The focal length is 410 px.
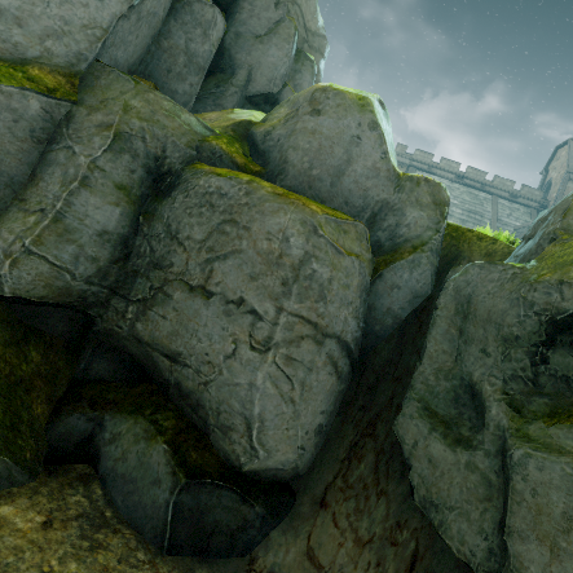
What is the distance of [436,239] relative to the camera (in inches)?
337

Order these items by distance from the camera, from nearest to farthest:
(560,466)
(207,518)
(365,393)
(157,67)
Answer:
(560,466)
(207,518)
(365,393)
(157,67)

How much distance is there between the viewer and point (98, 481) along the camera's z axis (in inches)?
288

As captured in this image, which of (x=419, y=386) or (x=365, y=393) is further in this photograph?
(x=365, y=393)

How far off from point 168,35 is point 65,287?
7937 millimetres

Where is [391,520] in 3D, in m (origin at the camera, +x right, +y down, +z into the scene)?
(1.64, 3.67, 7.21)

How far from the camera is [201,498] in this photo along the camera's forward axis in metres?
6.86

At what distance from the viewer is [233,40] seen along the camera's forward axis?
13454mm

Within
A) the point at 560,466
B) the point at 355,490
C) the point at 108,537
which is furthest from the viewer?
the point at 355,490

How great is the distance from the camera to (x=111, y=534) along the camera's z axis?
21.4ft

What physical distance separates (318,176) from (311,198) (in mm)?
472

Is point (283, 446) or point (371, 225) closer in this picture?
point (283, 446)

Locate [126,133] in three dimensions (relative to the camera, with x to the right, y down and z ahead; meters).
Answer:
(-2.94, -2.80, 7.13)

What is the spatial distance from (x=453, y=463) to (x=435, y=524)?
0.82 metres

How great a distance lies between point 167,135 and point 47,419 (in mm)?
5601

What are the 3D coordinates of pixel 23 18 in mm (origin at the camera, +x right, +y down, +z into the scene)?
(-5114, -5204, 7217)

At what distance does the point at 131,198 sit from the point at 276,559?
255 inches

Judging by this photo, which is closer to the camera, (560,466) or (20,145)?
(560,466)

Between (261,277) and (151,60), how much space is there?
25.8 feet

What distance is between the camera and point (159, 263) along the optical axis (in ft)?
25.2

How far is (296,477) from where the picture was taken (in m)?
7.77

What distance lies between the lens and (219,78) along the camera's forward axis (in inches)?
527

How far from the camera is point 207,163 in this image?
7.98 meters
